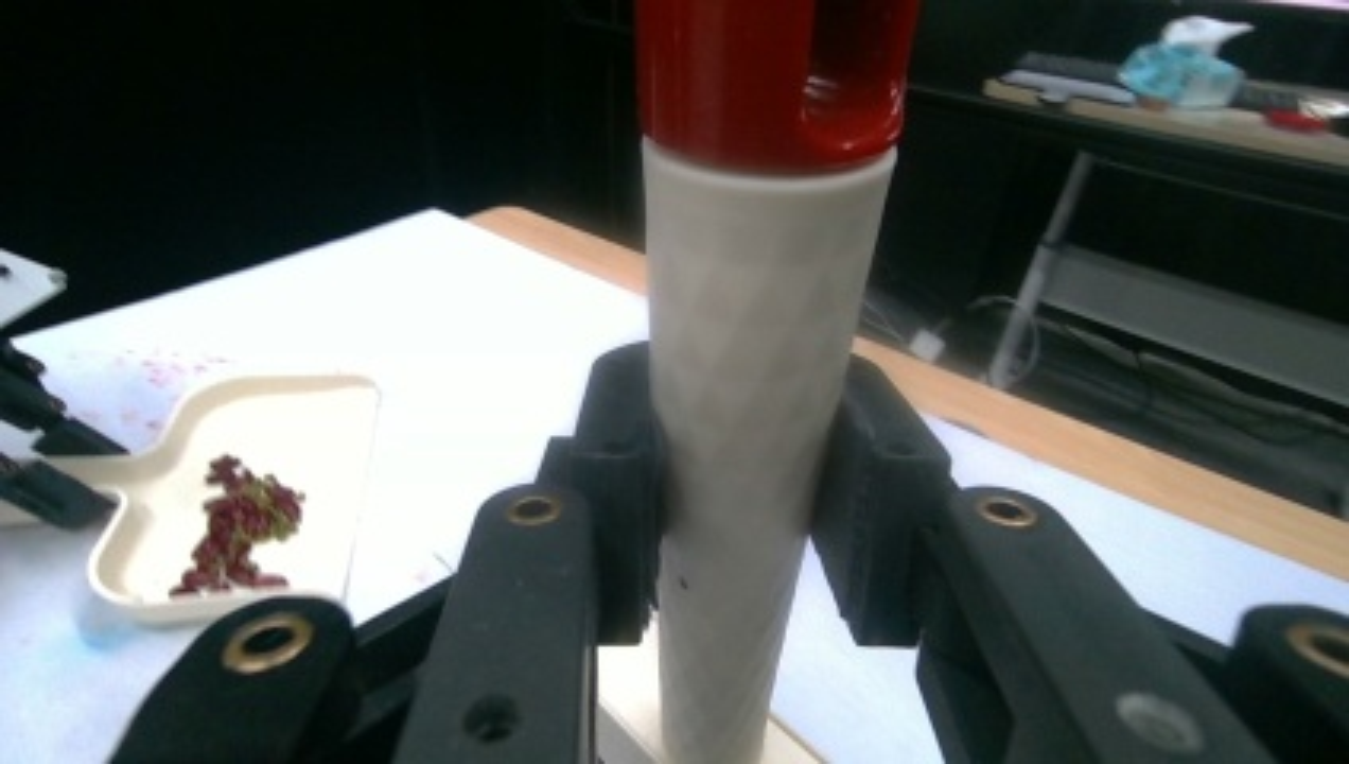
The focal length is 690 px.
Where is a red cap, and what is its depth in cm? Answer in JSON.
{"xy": [771, 74], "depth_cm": 5.5}
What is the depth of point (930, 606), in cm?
7.5
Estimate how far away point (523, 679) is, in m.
0.05
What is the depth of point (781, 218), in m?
0.06
